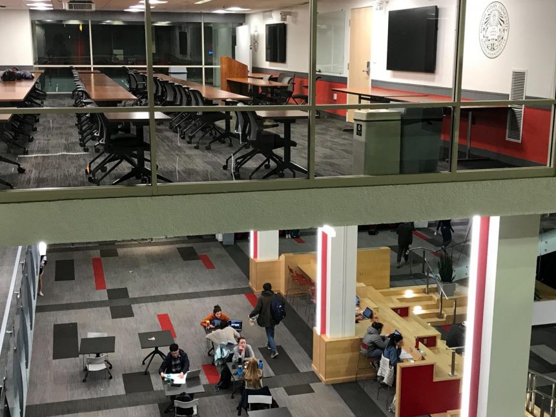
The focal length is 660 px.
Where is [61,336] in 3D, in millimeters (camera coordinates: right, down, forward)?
(-4253, 2513, 12953)

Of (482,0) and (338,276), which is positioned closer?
(482,0)

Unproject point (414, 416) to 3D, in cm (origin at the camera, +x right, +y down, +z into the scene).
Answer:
(218, 330, 1049)

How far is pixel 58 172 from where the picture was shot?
5.80m

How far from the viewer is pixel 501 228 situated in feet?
22.9

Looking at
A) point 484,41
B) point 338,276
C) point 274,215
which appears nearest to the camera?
point 274,215

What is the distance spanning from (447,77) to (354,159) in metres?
1.29

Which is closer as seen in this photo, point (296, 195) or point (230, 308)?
point (296, 195)

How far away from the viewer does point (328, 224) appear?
20.1 feet

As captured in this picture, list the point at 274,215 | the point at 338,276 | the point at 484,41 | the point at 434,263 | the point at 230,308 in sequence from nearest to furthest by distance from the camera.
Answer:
the point at 274,215, the point at 484,41, the point at 338,276, the point at 230,308, the point at 434,263

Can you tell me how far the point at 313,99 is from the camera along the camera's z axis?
19.4ft

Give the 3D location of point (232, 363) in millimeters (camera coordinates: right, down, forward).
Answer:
(-744, 2547, 10871)

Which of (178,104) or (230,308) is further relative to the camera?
(230,308)

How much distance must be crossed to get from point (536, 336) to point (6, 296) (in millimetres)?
10866

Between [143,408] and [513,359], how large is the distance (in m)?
5.89

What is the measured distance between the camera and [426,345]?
12.1 meters

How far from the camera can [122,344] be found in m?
12.6

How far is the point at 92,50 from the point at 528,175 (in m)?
4.89

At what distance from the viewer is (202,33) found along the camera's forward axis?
6998 mm

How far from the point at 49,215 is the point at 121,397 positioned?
20.2ft

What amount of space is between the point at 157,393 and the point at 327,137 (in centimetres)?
656

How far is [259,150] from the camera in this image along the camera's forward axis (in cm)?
609

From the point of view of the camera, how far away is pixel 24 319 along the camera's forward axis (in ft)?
36.6
